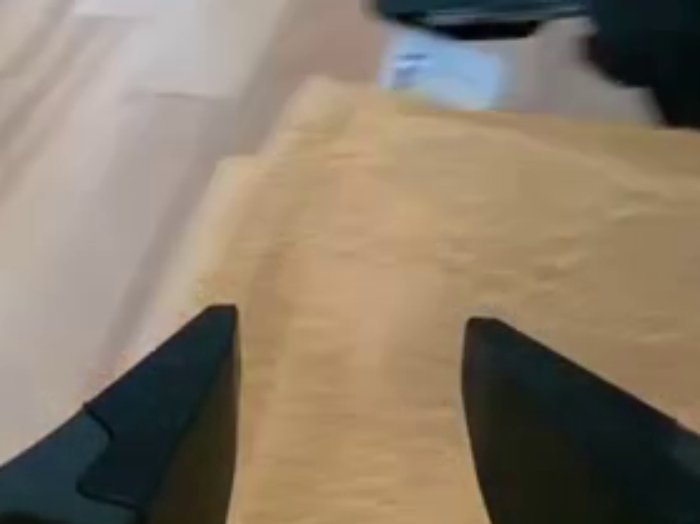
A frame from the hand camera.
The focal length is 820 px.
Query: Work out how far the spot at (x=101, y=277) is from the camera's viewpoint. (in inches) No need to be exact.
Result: 9 in
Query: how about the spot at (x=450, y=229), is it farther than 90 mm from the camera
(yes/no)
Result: yes
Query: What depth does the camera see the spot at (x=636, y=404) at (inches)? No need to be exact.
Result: 3 in
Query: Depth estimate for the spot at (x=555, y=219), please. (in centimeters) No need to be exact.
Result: 19 cm
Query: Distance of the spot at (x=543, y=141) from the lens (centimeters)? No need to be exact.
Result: 20 cm
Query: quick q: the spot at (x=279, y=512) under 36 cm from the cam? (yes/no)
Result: yes
